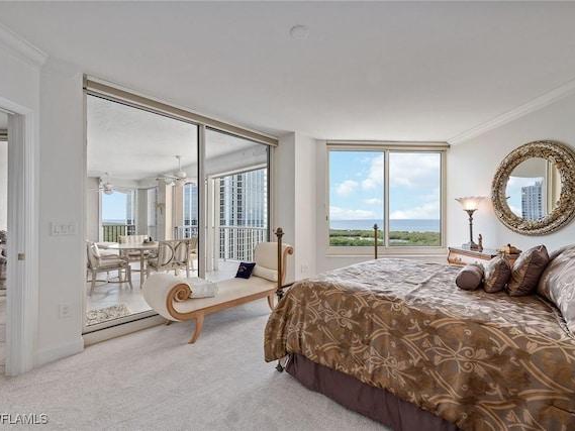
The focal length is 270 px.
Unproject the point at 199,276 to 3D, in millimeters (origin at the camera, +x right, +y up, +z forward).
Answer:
(-1170, -814, 3738)

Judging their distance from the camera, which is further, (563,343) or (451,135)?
(451,135)

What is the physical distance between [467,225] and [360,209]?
1.73 meters

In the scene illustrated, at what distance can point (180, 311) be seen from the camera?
2.69m

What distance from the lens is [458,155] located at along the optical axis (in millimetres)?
4494

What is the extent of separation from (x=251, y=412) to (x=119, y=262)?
2878 millimetres

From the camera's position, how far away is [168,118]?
3.45 m

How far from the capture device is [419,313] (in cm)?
150

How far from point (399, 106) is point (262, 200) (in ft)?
8.60

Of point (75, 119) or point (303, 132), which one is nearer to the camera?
point (75, 119)

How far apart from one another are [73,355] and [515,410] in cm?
320

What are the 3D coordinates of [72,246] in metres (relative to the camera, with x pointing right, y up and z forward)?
(-1.92, -0.28, 2.55)

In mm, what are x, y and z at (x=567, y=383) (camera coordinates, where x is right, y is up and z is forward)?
(1122, -672, 1037)

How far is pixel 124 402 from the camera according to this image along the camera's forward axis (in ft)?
6.16

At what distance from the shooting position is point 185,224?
149 inches

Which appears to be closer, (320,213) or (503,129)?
(503,129)

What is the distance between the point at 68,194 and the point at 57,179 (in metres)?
0.15

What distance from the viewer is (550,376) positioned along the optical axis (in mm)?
1068

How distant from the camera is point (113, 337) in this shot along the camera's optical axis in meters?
2.86

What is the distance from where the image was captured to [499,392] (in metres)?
1.17

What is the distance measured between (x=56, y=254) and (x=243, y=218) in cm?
270

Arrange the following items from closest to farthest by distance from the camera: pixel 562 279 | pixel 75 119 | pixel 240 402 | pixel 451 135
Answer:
pixel 562 279, pixel 240 402, pixel 75 119, pixel 451 135

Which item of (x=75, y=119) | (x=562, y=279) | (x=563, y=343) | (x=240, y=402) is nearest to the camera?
(x=563, y=343)
